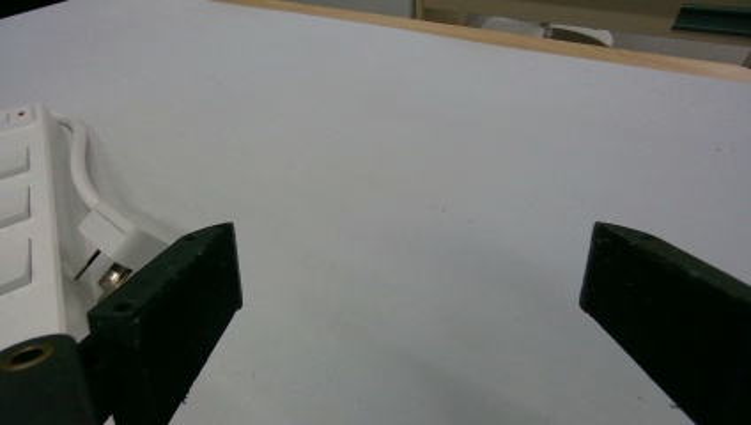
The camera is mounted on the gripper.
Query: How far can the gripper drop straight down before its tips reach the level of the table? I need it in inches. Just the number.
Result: 2.2
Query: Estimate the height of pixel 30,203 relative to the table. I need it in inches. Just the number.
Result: 0.9
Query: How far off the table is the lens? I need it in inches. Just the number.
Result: 5.5
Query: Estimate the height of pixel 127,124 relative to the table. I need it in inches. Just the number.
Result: 0.0
